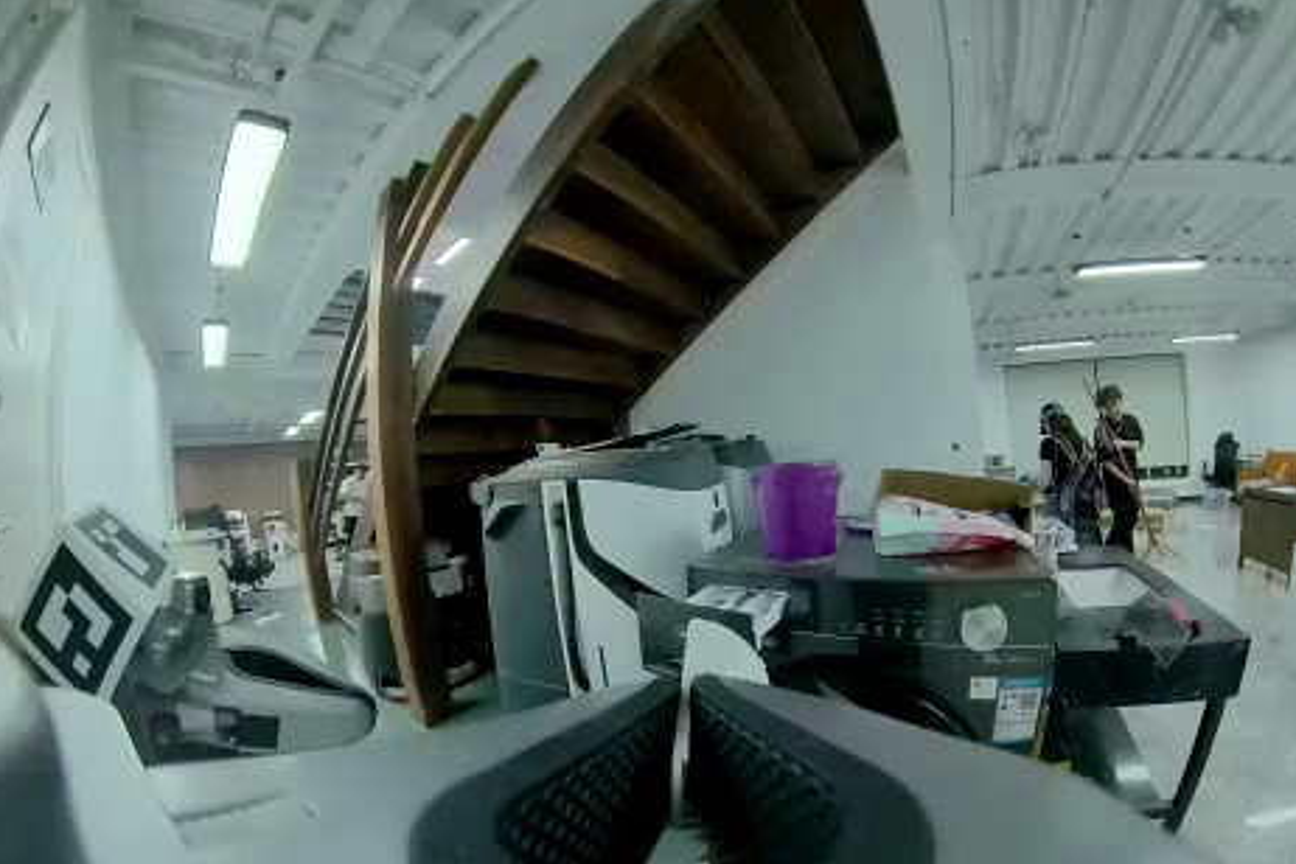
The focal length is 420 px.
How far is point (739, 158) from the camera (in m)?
1.461
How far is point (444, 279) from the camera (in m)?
1.609
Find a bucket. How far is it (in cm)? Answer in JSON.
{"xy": [798, 497], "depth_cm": 74.8}
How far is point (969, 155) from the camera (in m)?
1.605
